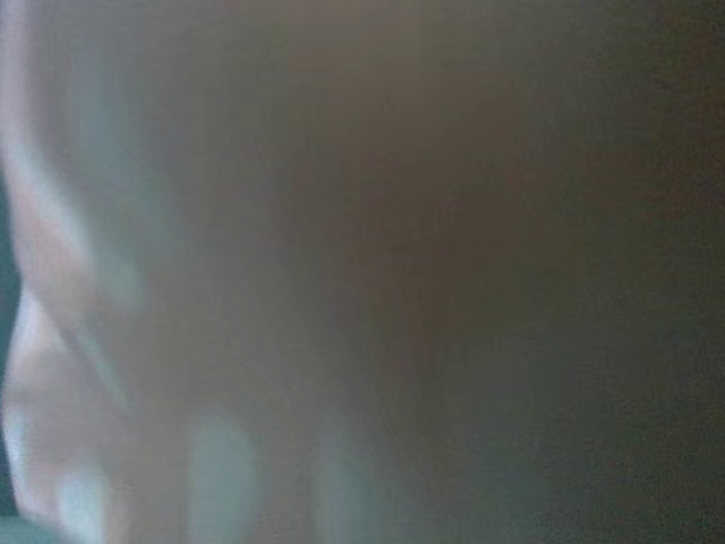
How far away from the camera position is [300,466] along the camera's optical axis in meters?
0.103

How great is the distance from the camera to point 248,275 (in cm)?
11.0

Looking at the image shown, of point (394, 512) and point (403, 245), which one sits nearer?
point (394, 512)

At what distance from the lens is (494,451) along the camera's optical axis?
0.196 feet

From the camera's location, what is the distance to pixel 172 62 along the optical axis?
110 millimetres

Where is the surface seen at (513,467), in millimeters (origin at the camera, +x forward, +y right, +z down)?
(62, 20, 26)

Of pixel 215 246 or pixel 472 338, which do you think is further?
pixel 215 246

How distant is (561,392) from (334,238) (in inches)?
2.29

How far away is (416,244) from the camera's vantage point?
0.313ft

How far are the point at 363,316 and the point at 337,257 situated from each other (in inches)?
0.56

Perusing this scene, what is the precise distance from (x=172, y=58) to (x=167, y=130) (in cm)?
1.7

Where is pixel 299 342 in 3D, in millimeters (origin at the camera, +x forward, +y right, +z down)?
(105, -15, 16)

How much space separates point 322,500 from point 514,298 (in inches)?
1.69

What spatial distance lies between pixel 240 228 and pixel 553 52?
0.076 meters

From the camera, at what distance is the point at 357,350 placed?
0.099 meters

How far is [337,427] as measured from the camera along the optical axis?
0.100 metres

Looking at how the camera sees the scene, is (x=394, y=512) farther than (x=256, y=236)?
No

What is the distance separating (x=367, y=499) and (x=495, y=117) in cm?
5.8

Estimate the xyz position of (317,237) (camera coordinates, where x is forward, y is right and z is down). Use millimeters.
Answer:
(104, -11, -7)

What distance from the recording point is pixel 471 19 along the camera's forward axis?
6.5 centimetres

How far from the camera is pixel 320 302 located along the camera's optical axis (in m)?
0.103
